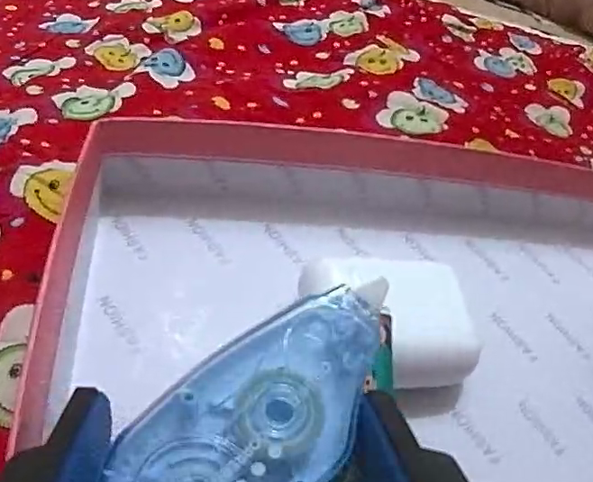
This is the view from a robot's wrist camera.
how far away is the spot at pixel column 193, row 58 from the camera in this shot
A. 289 millimeters
B. 62 millimeters
C. 134 millimeters
A
how far the spot at pixel column 62, row 462 from the spot at pixel column 39, row 344
A. 88 millimeters
B. 9 millimeters
C. 19 millimeters
D. 41 millimeters
D
What distance separates the spot at pixel column 339, row 419 from the camera?
A. 114 millimeters
B. 70 millimeters
A
nearer the camera? the spot at pixel column 484, row 393 or the spot at pixel column 565, row 169
A. the spot at pixel column 484, row 393
B. the spot at pixel column 565, row 169
A
Which lies at a shorter distance from the camera: the spot at pixel column 39, row 344 or the spot at pixel column 62, row 462?
A. the spot at pixel column 39, row 344
B. the spot at pixel column 62, row 462
B
How far apart are the spot at pixel column 484, row 393 and the spot at pixel column 167, row 480 in real space, point to point?
A. 109 millimeters
B. 53 millimeters
A
what depth is the spot at pixel column 167, row 480 at
A. 100 millimeters
B. 187 millimeters
A
